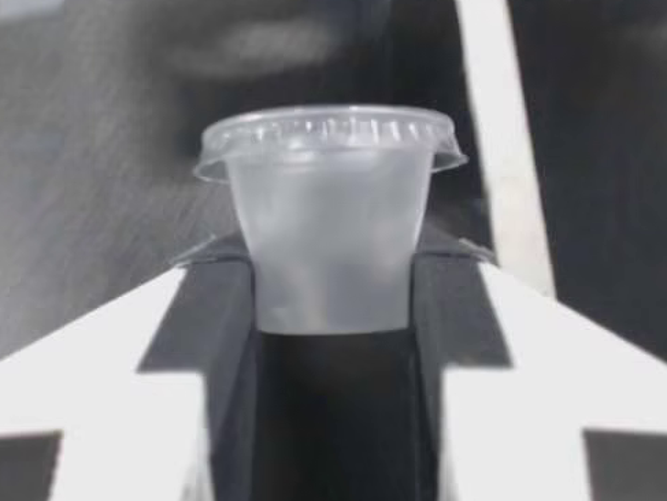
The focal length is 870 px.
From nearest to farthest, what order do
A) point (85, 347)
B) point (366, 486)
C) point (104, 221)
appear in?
point (85, 347)
point (366, 486)
point (104, 221)

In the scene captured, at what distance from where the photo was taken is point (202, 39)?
0.641 ft

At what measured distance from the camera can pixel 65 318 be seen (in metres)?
0.18

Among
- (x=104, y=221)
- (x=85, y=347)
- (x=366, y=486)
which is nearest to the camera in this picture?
(x=85, y=347)

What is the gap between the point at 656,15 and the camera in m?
0.17

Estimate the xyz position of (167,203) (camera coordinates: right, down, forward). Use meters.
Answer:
(-0.035, -0.010, 0.183)

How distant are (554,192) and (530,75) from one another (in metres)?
0.03

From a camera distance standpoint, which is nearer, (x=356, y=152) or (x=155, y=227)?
(x=356, y=152)

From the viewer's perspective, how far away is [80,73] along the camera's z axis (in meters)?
0.20

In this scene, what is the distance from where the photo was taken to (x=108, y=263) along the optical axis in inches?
7.11

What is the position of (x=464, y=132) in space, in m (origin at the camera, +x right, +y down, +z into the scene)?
(0.026, -0.023, 0.173)

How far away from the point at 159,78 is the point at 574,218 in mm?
95

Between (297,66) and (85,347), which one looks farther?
(297,66)

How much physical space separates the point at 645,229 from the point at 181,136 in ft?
0.32

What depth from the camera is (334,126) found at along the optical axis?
0.328 ft

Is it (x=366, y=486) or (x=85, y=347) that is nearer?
(x=85, y=347)

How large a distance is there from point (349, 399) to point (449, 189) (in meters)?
0.04

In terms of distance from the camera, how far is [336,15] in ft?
0.62

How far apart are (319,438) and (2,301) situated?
76mm

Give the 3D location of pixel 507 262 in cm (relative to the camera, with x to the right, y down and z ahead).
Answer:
(3.2, 0.2, 16.2)

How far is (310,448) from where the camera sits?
15.7 centimetres

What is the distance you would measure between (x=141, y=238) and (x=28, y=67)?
5.7cm

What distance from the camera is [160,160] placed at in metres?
0.19
